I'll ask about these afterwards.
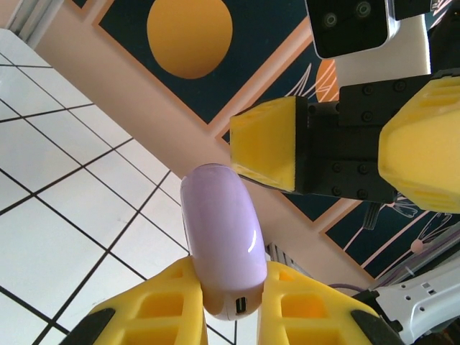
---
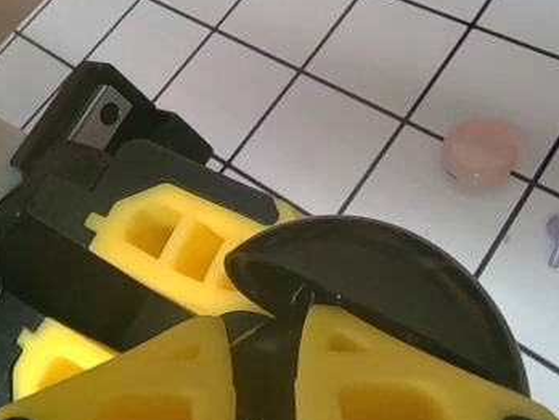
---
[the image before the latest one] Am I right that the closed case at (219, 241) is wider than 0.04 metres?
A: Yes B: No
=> B: No
